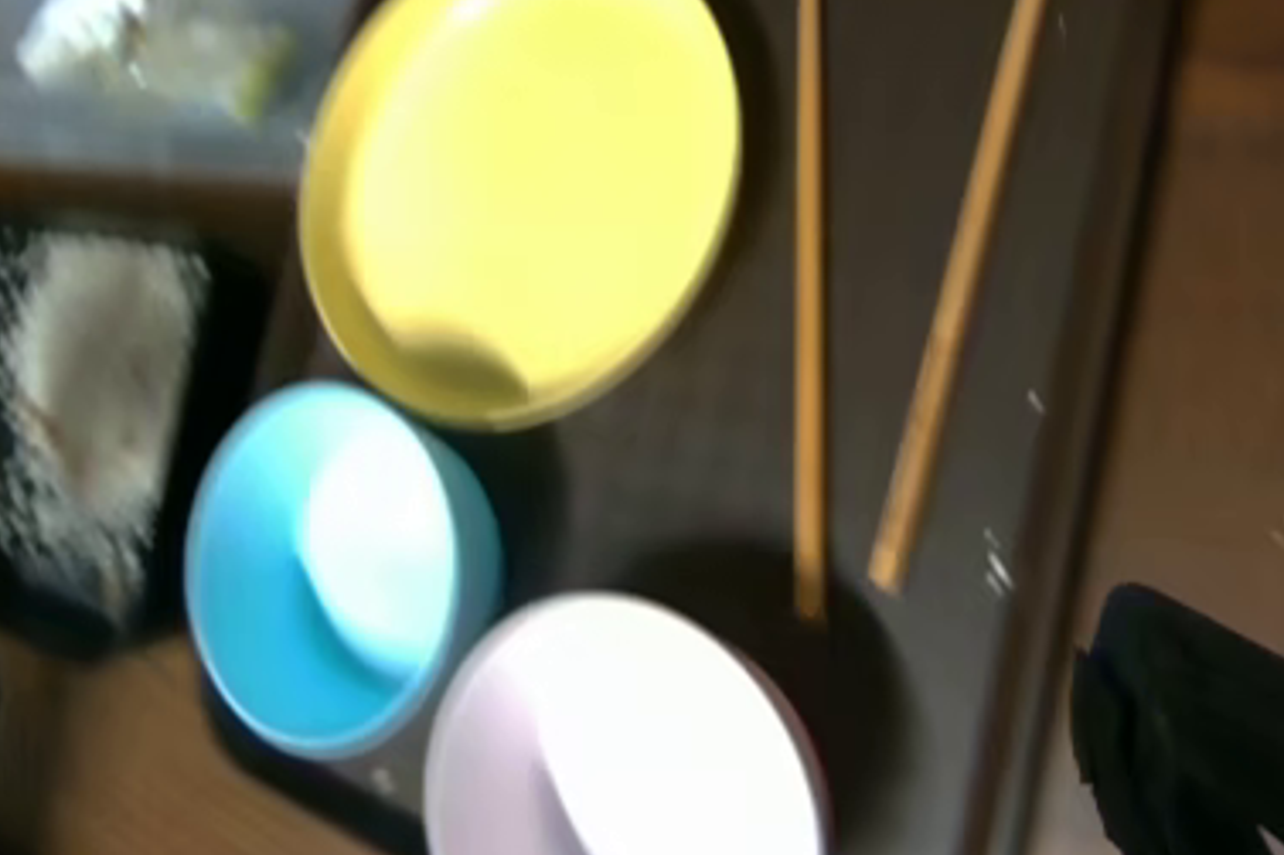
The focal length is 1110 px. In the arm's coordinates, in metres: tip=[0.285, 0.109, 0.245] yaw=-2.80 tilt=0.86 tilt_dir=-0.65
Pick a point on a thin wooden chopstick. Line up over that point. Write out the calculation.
Thin wooden chopstick: pixel (1009, 90)
Where the gripper would land: (1013, 622)
Gap right in the picture ≈ 0.014 m
Gap up in the picture ≈ 0.151 m
Picture right, in the arm's axes = (cos(yaw), sin(yaw)) = (cos(-2.80), sin(-2.80)) = (-0.942, -0.335)
Picture up, in the arm's axes = (-sin(yaw), cos(yaw)) = (0.335, -0.942)
Move = gap right × picture right + gap up × picture up = 0.014 × (-0.942, -0.335) + 0.151 × (0.335, -0.942) = (0.037, -0.147) m
Goal = tip + move = (0.285, 0.109) + (0.037, -0.147) = (0.322, -0.038) m
Length of the move = √(0.037² + (-0.147)²) = 0.152 m
Lined up already (within 0.02 m)? 0.152 ≥ 0.02, so no
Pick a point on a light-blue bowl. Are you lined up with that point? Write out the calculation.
Light-blue bowl: pixel (318, 696)
Where the gripper would land: (1013, 622)
Gap right in the picture ≈ -0.234 m
Gap up in the picture ≈ -0.030 m
Picture right, in the arm's axes = (cos(yaw), sin(yaw)) = (cos(-2.80), sin(-2.80)) = (-0.942, -0.335)
Picture up, in the arm's axes = (-sin(yaw), cos(yaw)) = (0.335, -0.942)
Move = gap right × picture right + gap up × picture up = -0.234 × (-0.942, -0.335) + (-0.030) × (0.335, -0.942) = (0.210, 0.107) m
Goal = tip + move = (0.285, 0.109) + (0.210, 0.107) = (0.495, 0.216) m
Length of the move = √(0.210² + 0.107²) = 0.236 m
Lined up (within 0.02 m)? 0.236 ≥ 0.02, so no
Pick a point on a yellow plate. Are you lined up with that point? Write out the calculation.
Yellow plate: pixel (522, 151)
Where the gripper would land: (1013, 622)
Gap right in the picture ≈ -0.153 m
Gap up in the picture ≈ 0.166 m
Picture right, in the arm's axes = (cos(yaw), sin(yaw)) = (cos(-2.80), sin(-2.80)) = (-0.942, -0.335)
Picture up, in the arm's axes = (-sin(yaw), cos(yaw)) = (0.335, -0.942)
Move = gap right × picture right + gap up × picture up = -0.153 × (-0.942, -0.335) + 0.166 × (0.335, -0.942) = (0.200, -0.105) m
Goal = tip + move = (0.285, 0.109) + (0.200, -0.105) = (0.485, 0.004) m
Length of the move = √(0.200² + (-0.105)²) = 0.226 m
Lined up (within 0.02 m)? 0.226 ≥ 0.02, so no
